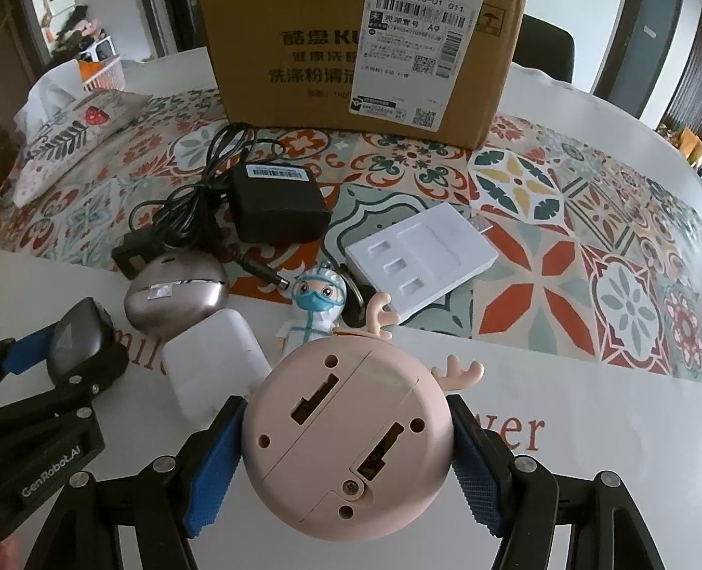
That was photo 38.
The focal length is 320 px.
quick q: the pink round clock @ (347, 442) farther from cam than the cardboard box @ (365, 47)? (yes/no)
No.

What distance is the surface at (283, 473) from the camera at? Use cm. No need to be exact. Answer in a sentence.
From the lens, the surface at (283, 473) is about 8 cm away.

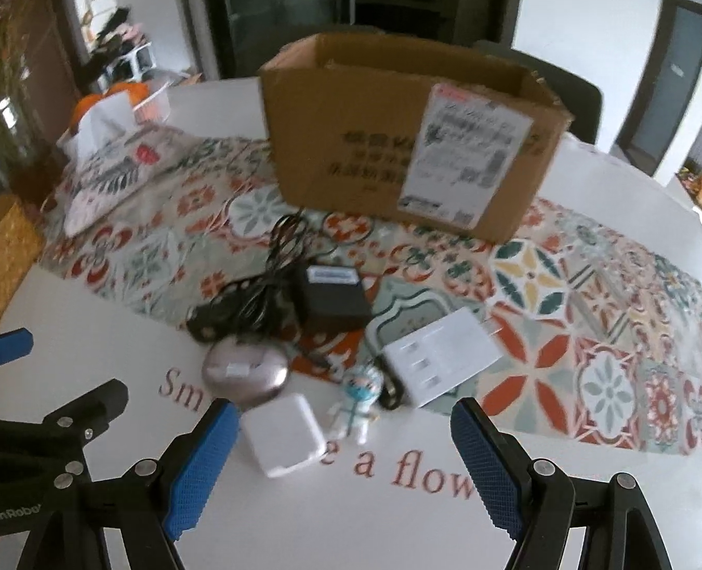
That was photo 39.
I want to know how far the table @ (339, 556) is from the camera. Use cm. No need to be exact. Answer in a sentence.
The camera is separated from the table @ (339, 556) by 15 cm.

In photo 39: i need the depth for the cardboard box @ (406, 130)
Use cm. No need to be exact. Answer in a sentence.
The cardboard box @ (406, 130) has a depth from the camera of 22 cm.

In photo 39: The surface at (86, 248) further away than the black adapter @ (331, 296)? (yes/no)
Yes.

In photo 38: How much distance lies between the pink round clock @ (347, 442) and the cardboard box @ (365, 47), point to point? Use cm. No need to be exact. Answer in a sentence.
A string stretched from the pink round clock @ (347, 442) to the cardboard box @ (365, 47) would measure 24 cm.

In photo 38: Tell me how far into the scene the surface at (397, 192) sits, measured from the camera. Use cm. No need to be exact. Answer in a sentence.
The camera depth at the surface at (397, 192) is 22 cm.

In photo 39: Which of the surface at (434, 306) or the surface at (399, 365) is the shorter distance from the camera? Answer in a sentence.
Depth-wise, of the surface at (434, 306) and the surface at (399, 365), the nearer is the surface at (399, 365).

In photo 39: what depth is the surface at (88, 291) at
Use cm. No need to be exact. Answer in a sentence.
From where the picture was taken, the surface at (88, 291) is about 27 cm away.

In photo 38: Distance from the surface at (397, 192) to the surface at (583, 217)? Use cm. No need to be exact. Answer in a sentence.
The estimated distance from the surface at (397, 192) to the surface at (583, 217) is 17 cm.

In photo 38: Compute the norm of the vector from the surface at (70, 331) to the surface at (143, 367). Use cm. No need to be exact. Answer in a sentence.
Taking depth into account, the surface at (70, 331) and the surface at (143, 367) are 5 cm apart.

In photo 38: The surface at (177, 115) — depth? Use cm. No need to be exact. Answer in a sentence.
From the lens, the surface at (177, 115) is about 31 cm away.

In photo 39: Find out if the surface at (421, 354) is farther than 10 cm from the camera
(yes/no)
Yes.

